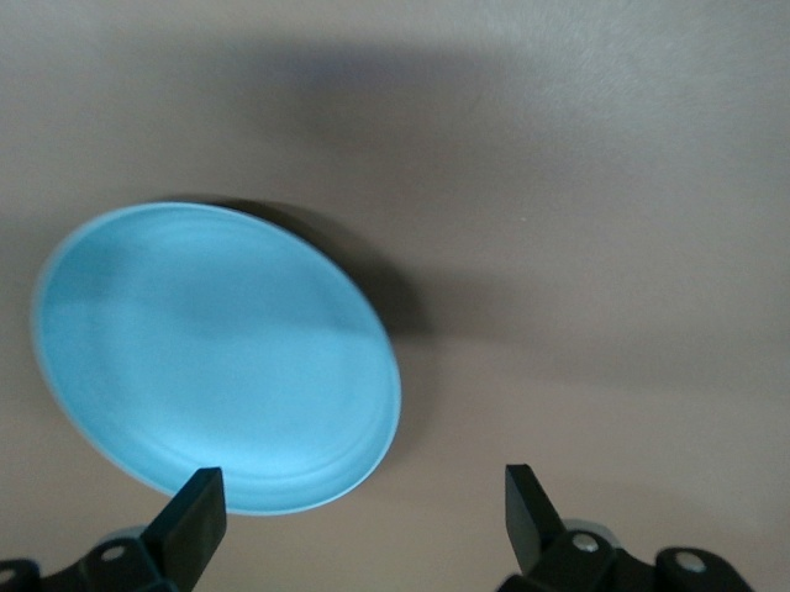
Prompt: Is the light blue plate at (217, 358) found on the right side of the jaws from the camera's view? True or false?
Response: false

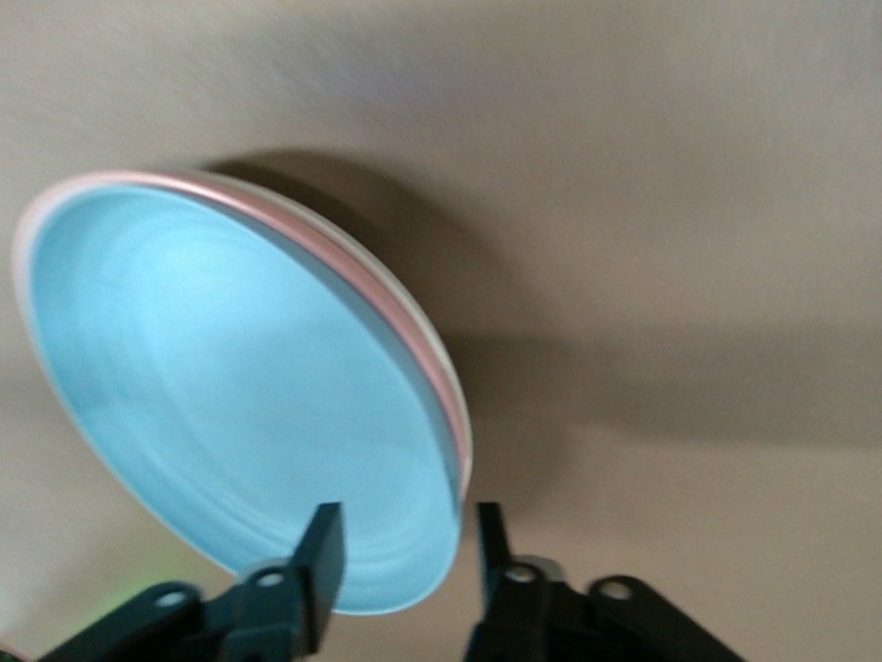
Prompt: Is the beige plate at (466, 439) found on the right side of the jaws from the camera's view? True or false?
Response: true

